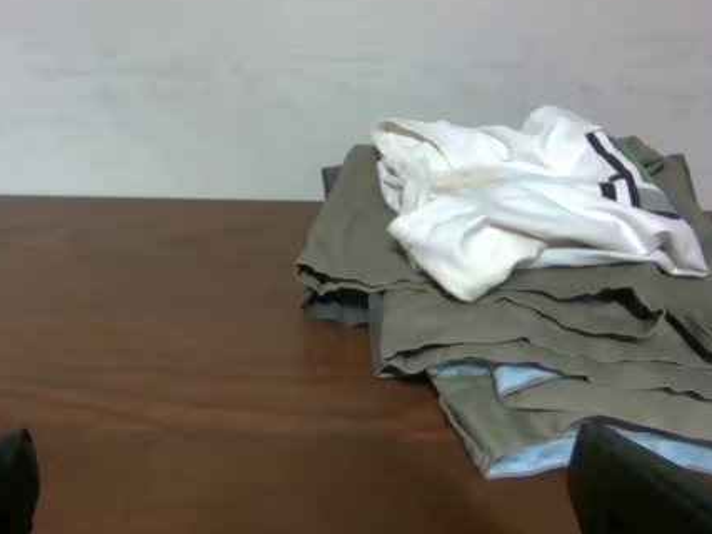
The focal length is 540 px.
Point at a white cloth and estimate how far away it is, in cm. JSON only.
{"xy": [512, 199], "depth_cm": 35.8}
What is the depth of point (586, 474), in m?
0.09
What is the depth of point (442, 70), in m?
0.54
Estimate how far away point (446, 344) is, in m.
0.31
